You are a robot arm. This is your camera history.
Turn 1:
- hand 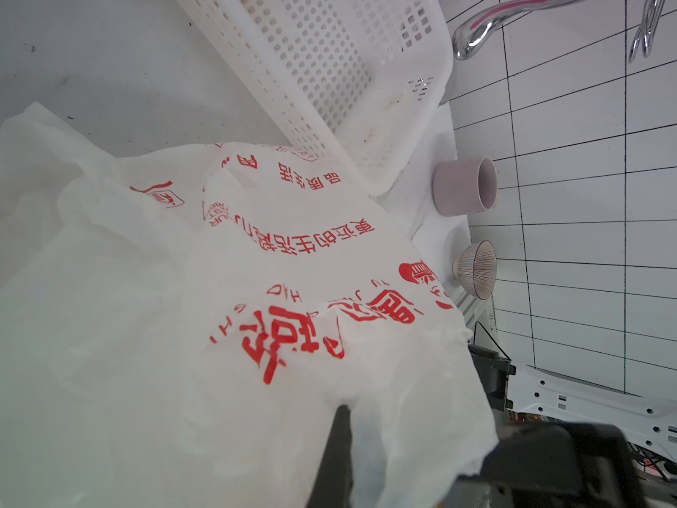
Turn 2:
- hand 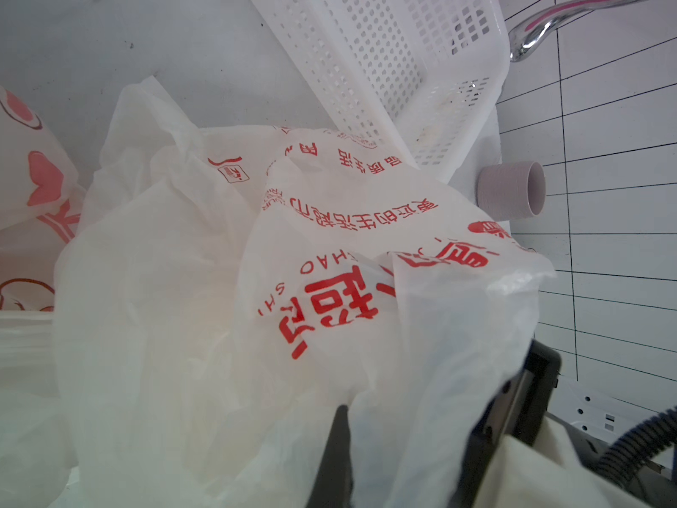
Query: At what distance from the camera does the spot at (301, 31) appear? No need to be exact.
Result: Maybe 10 in.
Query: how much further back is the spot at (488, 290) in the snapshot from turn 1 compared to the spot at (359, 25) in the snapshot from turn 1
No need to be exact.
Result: 8 in.
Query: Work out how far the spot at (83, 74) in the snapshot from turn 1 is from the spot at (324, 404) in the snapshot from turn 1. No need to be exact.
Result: ~11 in
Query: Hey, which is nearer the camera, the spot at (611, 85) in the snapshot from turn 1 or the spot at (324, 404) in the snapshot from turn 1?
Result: Going with the spot at (324, 404) in the snapshot from turn 1.
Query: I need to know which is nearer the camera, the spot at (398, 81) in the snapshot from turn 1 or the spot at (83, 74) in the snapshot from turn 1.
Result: The spot at (83, 74) in the snapshot from turn 1 is in front.
